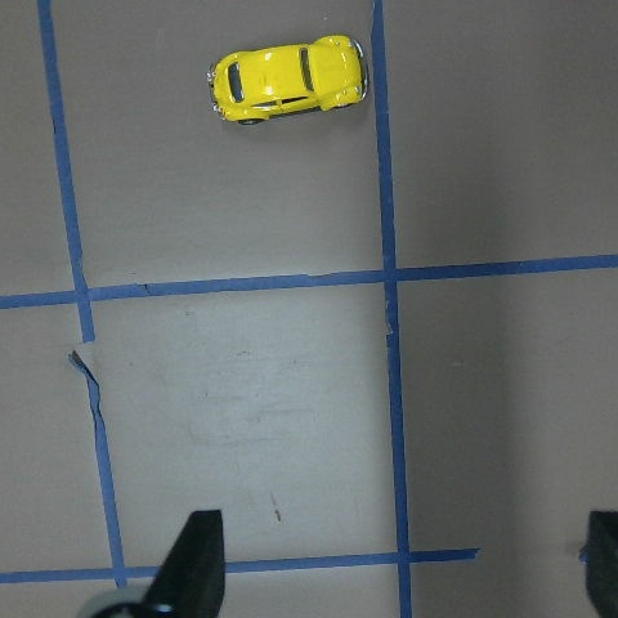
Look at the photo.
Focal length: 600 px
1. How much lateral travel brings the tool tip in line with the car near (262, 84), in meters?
0.079 m left to line up with the car near (262, 84).
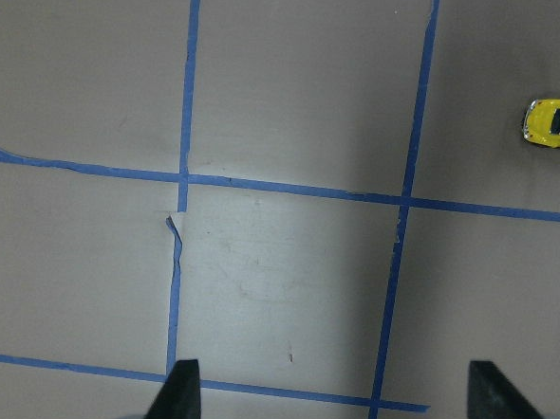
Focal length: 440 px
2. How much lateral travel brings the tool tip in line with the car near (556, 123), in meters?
0.238 m right to line up with the car near (556, 123).
